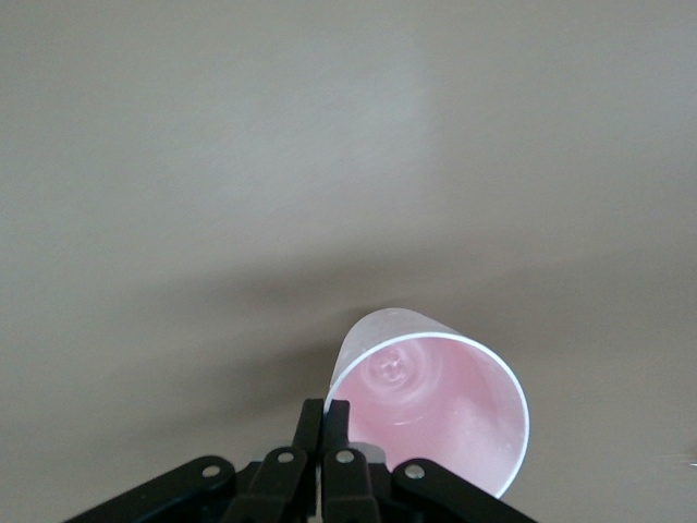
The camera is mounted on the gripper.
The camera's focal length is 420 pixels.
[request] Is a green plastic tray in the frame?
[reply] No.
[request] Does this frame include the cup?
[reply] Yes.
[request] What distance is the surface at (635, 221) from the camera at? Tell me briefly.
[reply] The surface at (635, 221) sits 301 millimetres from the camera.
